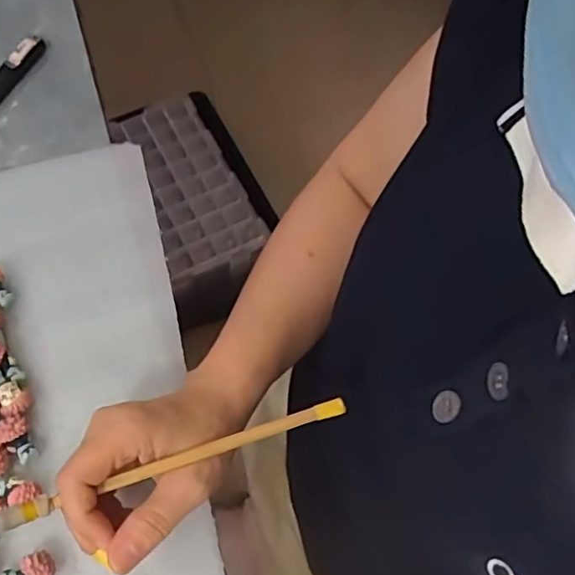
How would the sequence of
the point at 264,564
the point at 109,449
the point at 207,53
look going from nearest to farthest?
1. the point at 109,449
2. the point at 264,564
3. the point at 207,53

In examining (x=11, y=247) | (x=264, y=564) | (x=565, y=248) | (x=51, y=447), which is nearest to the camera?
(x=565, y=248)

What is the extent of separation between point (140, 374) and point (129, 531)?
120 mm

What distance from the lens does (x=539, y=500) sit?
0.220 metres

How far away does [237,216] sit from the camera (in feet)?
3.895

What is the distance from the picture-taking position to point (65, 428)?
1.054 feet

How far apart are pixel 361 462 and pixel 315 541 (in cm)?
13.5

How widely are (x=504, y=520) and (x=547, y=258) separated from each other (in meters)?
0.106

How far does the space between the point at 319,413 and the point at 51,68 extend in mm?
346

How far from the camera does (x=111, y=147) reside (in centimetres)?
41.5

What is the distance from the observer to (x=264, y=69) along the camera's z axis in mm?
2020

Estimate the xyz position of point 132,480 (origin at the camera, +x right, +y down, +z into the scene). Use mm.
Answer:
(-75, 94, 261)

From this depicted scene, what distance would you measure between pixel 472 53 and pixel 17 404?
0.945 feet

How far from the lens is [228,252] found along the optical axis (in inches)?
44.72

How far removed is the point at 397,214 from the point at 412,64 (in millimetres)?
105

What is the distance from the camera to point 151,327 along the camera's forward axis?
0.362 metres

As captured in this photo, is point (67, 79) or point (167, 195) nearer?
point (67, 79)

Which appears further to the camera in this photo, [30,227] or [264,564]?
[264,564]

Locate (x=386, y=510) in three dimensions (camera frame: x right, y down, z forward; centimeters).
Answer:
(5.6, 13.0, 32.8)

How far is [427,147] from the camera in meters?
0.299

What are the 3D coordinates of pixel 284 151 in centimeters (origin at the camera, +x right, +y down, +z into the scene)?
(-2.7, -44.0, 205.7)

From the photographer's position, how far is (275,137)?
2.044 metres

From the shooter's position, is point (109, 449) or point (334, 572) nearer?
point (109, 449)
